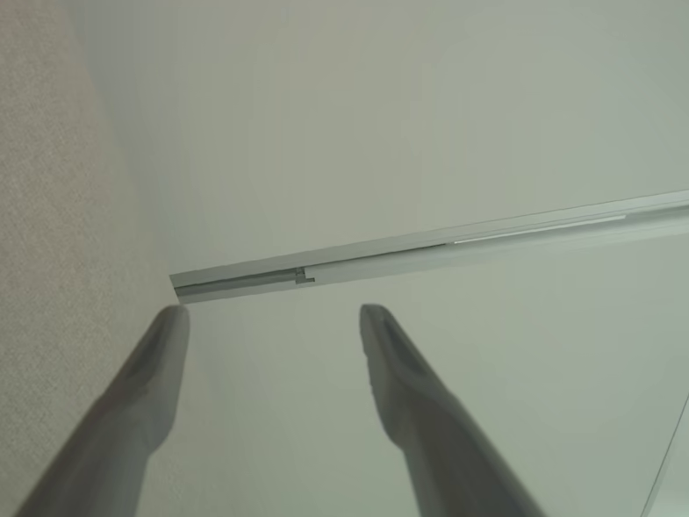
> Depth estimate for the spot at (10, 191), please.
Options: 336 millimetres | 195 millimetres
195 millimetres
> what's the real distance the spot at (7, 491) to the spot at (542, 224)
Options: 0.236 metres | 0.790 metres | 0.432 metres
0.790 metres
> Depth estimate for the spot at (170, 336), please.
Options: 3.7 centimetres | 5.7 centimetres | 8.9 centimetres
8.9 centimetres
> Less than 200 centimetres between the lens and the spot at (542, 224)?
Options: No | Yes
Yes
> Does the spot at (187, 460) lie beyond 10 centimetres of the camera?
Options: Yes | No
Yes
